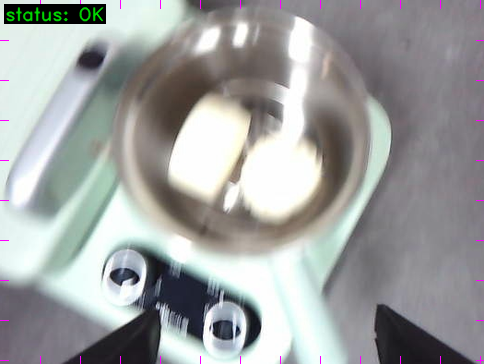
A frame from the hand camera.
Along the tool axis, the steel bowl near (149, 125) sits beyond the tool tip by 15.1 centimeters.
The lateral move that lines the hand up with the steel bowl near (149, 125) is 7.2 centimeters to the left.
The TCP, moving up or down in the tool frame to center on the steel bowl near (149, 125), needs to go 3.5 centimeters up.
